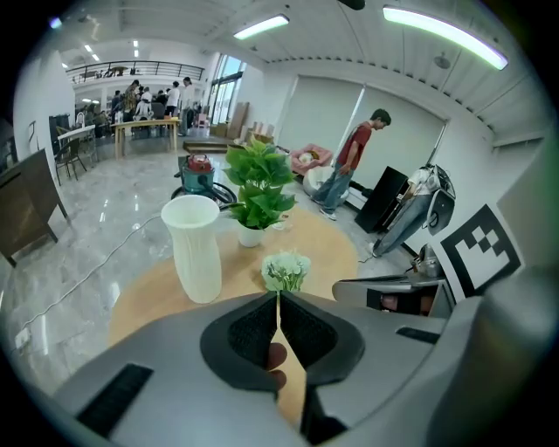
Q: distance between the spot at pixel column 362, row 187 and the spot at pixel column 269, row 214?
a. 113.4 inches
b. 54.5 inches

a.

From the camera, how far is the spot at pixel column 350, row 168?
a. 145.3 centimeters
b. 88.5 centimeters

a.

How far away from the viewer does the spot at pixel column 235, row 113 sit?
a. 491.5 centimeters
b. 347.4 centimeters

b.

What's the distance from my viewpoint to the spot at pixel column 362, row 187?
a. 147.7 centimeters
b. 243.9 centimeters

b.

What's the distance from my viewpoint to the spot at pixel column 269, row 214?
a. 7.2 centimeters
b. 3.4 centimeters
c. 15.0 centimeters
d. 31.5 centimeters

d.

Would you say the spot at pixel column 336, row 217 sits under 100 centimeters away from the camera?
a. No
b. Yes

a.

